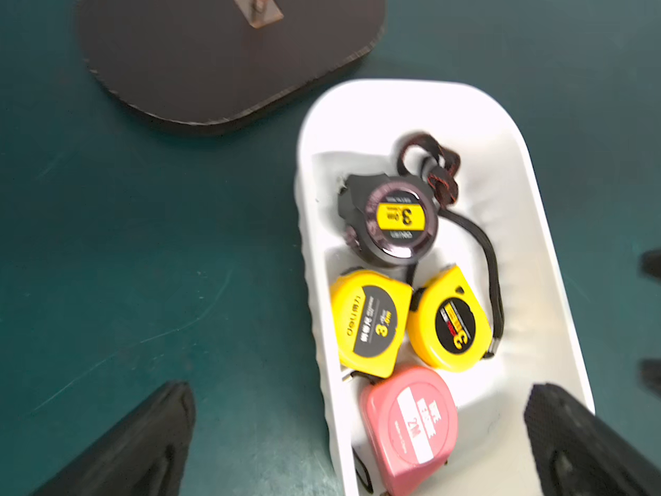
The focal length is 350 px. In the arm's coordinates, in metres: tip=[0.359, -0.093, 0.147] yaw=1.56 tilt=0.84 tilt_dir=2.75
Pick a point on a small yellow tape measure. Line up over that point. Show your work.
Small yellow tape measure: pixel (449, 331)
Going straight down, the gripper lands at: (276, 359)
Gap right in the image ≈ 0.107 m
Gap up in the image ≈ 0.015 m
Image right, in the arm's axes = (cos(yaw), sin(yaw)) = (cos(1.56), sin(1.56)) = (0.011, 1.000)
Image up, in the arm's axes = (-sin(yaw), cos(yaw)) = (-1.000, 0.011)
Move = gap right × image right + gap up × image up = 0.107 × (0.011, 1.000) + 0.015 × (-1.000, 0.011) = (-0.014, 0.107) m
Goal = tip + move = (0.359, -0.093) + (-0.014, 0.107) = (0.345, 0.014) m
Distance to move = √((-0.014)² + 0.107²) = 0.108 m
Lined up before the move (within 0.02 m)? 0.108 ≥ 0.02, so no
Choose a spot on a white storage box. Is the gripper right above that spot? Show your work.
White storage box: pixel (484, 492)
Going straight down, the gripper lands at: (276, 359)
Gap right in the image ≈ 0.138 m
Gap up in the image ≈ -0.080 m
Image right, in the arm's axes = (cos(yaw), sin(yaw)) = (cos(1.56), sin(1.56)) = (0.011, 1.000)
Image up, in the arm's axes = (-sin(yaw), cos(yaw)) = (-1.000, 0.011)
Move = gap right × image right + gap up × image up = 0.138 × (0.011, 1.000) + (-0.080) × (-1.000, 0.011) = (0.082, 0.137) m
Goal = tip + move = (0.359, -0.093) + (0.082, 0.137) = (0.441, 0.044) m
Distance to move = √(0.082² + 0.137²) = 0.160 m
Lined up (within 0.02 m)? 0.160 ≥ 0.02, so no
